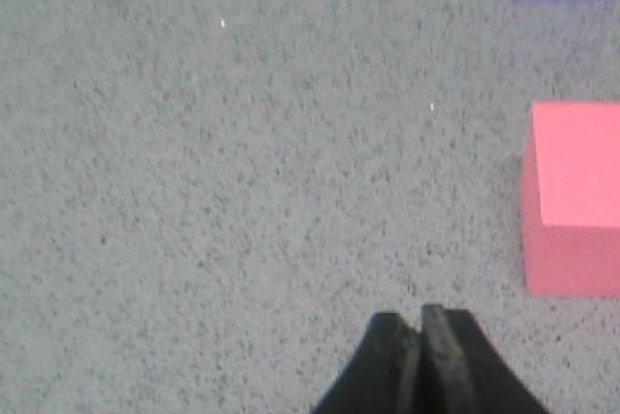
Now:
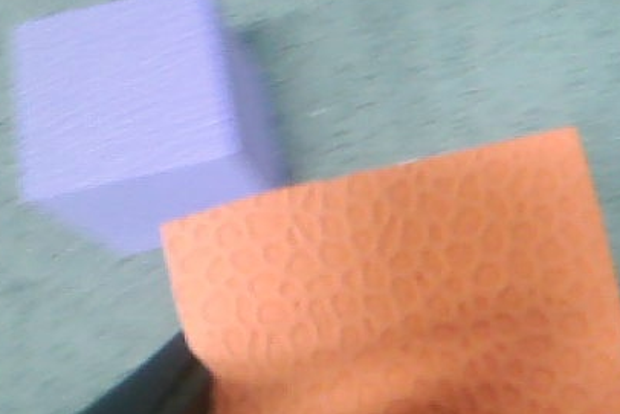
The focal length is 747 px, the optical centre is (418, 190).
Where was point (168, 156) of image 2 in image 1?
out of view
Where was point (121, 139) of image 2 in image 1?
out of view
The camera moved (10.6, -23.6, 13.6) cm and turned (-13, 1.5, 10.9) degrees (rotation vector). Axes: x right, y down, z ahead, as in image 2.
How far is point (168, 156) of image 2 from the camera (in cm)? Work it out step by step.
In image 1: out of view, so can't triangulate
Depth ≈ 21.1 cm
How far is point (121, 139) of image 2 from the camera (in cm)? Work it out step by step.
In image 1: out of view, so can't triangulate
Depth ≈ 21.5 cm
